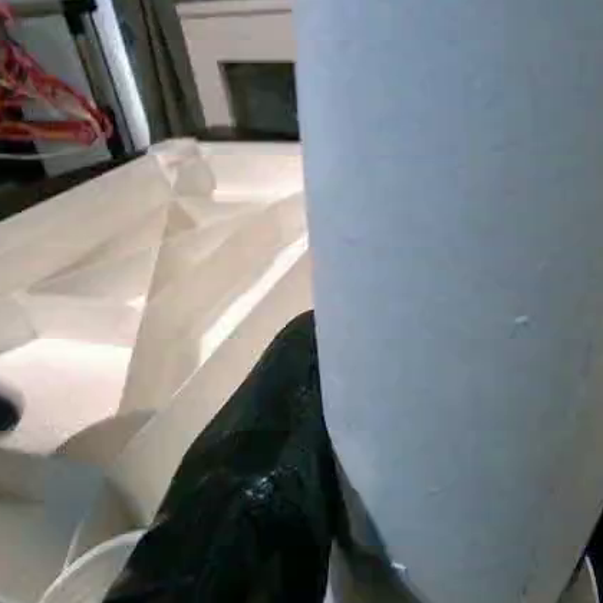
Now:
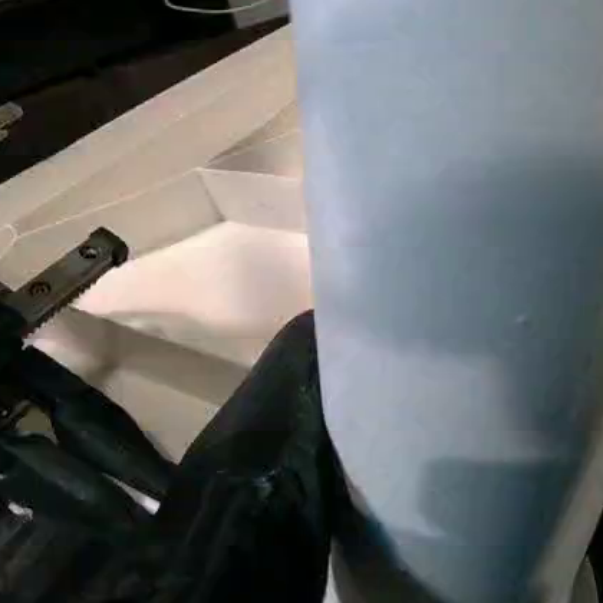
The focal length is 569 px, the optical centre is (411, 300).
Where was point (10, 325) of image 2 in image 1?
out of view
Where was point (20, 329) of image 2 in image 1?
out of view
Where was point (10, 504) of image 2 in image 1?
out of view
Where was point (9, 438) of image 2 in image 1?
out of view
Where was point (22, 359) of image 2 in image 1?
out of view
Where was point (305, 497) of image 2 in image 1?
on the gripper
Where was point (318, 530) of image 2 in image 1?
on the gripper
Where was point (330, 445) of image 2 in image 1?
on the gripper
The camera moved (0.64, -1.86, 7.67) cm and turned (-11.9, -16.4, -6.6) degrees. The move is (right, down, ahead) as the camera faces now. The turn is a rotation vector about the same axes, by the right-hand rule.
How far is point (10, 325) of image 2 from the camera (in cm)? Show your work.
In image 1: out of view, so can't triangulate
Depth by eye ≈ 20.6 cm
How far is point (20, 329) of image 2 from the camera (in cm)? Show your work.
In image 1: out of view, so can't triangulate
Depth by eye ≈ 20.8 cm
